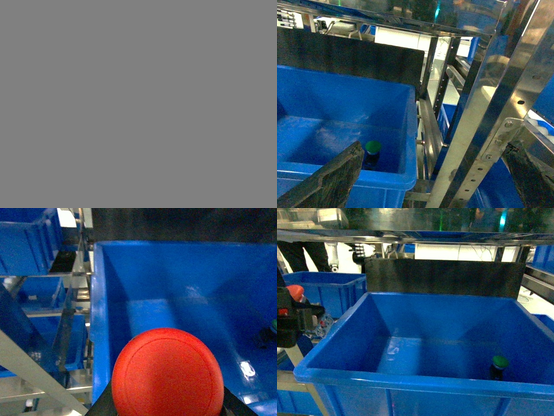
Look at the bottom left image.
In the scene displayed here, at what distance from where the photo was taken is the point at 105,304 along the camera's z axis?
0.247m

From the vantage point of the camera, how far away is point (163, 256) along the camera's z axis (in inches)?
15.83

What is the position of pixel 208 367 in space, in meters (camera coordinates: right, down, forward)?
(0.025, 0.020, 0.066)

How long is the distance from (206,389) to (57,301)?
0.980 meters

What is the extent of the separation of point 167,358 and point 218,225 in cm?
42.1

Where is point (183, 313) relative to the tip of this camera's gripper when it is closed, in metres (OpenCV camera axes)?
(0.105, -0.030, 0.383)

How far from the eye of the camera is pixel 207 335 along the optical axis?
1.451 ft

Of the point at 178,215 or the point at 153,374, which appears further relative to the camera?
the point at 178,215

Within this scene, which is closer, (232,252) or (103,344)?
(103,344)

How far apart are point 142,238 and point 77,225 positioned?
0.586 metres

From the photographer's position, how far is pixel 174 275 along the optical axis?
0.450 meters

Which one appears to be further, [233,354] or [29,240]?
[29,240]

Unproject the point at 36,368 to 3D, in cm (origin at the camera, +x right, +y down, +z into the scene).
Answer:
(-13.5, 6.7, 22.4)

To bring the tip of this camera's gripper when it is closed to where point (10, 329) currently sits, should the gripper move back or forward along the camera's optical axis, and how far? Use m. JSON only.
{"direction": "forward", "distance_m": 0.063}

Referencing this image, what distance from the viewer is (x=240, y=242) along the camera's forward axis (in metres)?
0.428

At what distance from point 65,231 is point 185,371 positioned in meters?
0.918

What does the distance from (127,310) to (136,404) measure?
40.8cm

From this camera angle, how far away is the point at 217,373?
0.216 feet

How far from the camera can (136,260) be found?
15.63 inches

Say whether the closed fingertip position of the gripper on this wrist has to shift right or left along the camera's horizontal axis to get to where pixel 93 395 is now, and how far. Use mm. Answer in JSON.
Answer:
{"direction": "left", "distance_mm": 54}

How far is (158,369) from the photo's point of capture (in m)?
0.064

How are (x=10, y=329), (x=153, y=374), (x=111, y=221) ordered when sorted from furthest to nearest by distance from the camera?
(x=111, y=221)
(x=10, y=329)
(x=153, y=374)

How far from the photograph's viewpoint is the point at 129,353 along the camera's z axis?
0.066m

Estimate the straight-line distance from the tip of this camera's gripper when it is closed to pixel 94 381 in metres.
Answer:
0.099

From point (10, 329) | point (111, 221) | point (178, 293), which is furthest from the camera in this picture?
point (178, 293)

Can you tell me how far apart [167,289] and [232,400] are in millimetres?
430

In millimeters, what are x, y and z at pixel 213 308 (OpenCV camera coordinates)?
(204, -22, 506)
